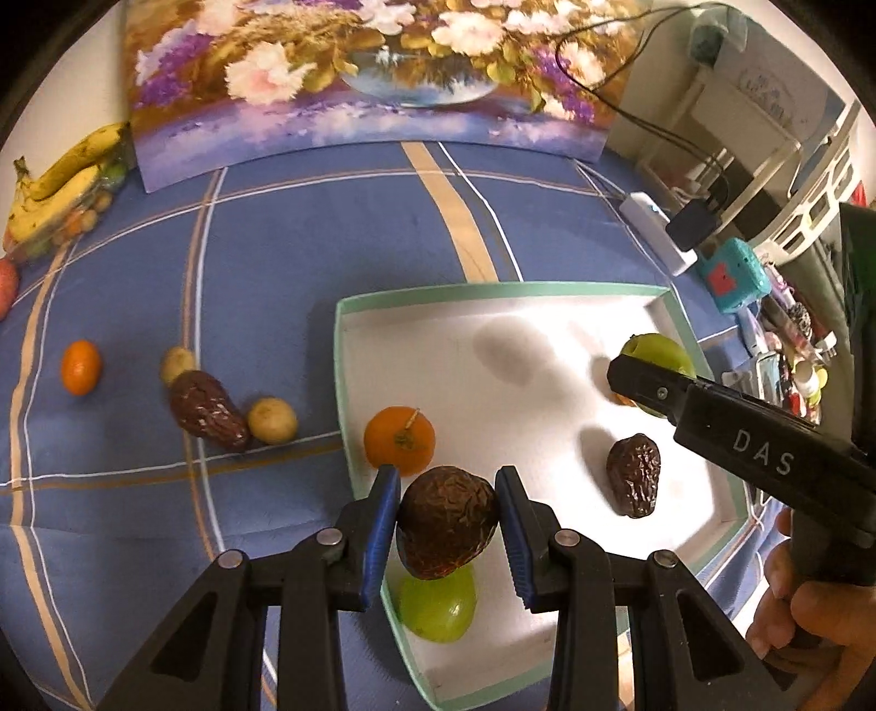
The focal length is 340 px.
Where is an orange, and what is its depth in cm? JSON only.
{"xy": [399, 435], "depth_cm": 15.3}
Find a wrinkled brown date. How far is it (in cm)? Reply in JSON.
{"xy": [202, 408], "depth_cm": 14.0}
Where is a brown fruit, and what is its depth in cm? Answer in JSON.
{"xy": [448, 512], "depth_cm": 10.0}
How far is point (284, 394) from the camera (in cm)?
17.7
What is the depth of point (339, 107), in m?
0.237
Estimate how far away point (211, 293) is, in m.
0.186
